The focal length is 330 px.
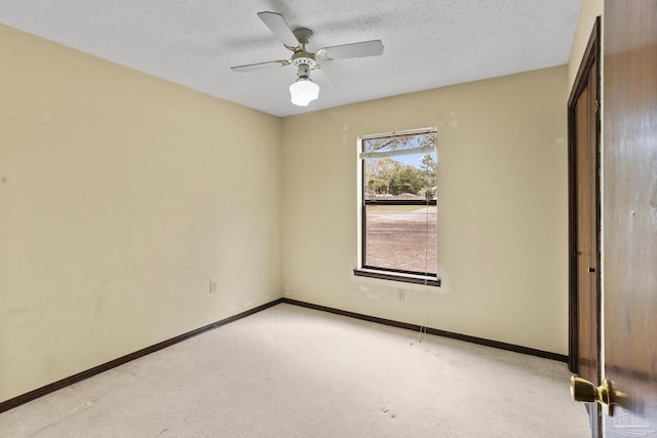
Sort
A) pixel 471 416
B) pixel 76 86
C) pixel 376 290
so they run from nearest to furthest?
pixel 471 416, pixel 76 86, pixel 376 290

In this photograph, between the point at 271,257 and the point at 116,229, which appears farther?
the point at 271,257

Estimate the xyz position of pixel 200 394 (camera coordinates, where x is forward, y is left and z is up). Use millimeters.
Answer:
(2281, 875, -1202)

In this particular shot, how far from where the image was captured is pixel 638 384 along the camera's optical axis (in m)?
0.54

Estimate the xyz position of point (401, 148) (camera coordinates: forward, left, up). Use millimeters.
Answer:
(3539, -780, 752)

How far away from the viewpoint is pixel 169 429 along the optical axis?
193 cm

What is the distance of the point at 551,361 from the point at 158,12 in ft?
12.4

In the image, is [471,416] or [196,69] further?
[196,69]

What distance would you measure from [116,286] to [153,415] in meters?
1.12

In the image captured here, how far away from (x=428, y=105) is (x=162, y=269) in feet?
9.72

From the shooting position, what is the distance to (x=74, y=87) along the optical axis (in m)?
2.42

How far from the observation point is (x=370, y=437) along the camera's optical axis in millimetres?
1858

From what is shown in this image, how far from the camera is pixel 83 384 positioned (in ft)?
7.91

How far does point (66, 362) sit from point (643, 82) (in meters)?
3.27

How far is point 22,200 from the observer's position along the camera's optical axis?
2180 millimetres

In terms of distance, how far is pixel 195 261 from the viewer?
10.8ft

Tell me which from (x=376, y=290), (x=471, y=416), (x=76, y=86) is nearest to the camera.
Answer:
(x=471, y=416)

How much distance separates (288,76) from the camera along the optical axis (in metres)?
2.92

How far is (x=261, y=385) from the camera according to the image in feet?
7.85

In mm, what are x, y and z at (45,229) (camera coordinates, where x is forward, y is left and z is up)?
(2287, 1942, -70)

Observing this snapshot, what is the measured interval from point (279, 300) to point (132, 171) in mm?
2353

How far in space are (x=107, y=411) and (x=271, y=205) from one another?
8.57ft

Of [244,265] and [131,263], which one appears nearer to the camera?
[131,263]
